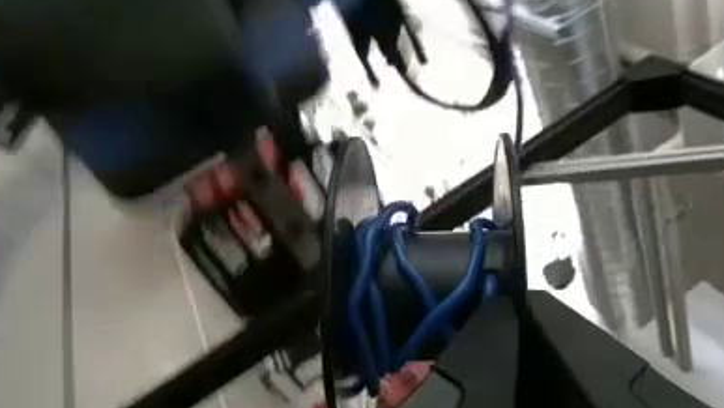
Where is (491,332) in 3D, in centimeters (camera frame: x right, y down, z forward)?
(1.8, 1.8, 8.3)

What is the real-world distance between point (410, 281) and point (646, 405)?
0.203 ft

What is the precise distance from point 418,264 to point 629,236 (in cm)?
367.6

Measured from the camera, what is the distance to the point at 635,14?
2.685 metres

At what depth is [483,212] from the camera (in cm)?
66.2

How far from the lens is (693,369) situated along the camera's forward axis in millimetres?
3188

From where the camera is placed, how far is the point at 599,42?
2.789 metres

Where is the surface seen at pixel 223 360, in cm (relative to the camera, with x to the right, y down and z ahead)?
(-13.1, 15.2, 61.2)

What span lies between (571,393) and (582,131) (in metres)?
0.661

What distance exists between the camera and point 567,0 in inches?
103.55

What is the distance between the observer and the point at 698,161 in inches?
22.40

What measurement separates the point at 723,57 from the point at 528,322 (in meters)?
2.204

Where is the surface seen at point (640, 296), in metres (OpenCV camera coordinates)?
(1.747, 0.582, 3.581)

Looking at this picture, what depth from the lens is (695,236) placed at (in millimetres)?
3270

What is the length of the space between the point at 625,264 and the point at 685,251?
1.195 feet

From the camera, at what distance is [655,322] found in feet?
11.368

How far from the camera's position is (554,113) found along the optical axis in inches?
121.29

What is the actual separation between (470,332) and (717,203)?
3398 mm
